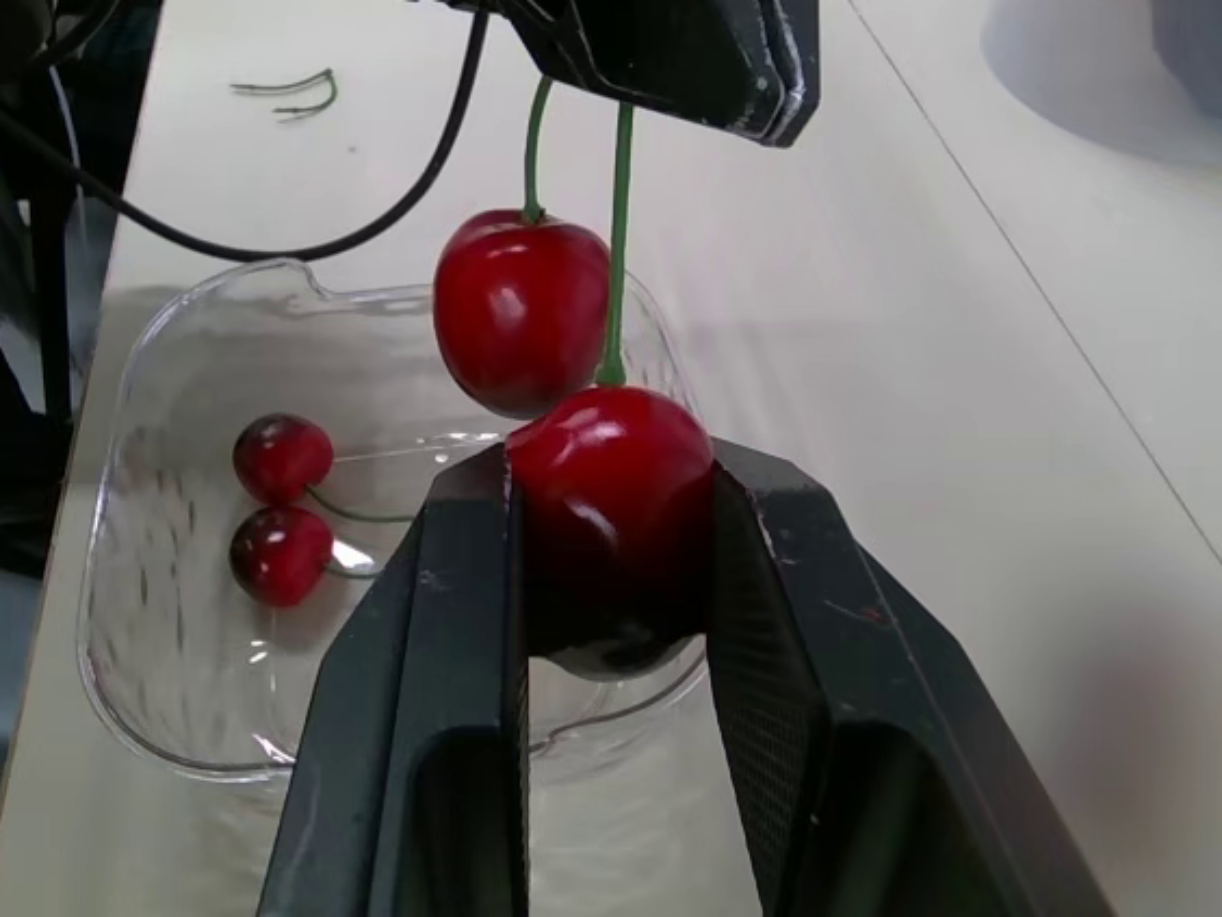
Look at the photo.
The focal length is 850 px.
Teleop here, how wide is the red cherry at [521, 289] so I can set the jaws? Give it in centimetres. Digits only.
2.4
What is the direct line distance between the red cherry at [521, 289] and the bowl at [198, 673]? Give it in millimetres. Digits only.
206
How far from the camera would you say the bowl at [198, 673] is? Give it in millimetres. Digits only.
262
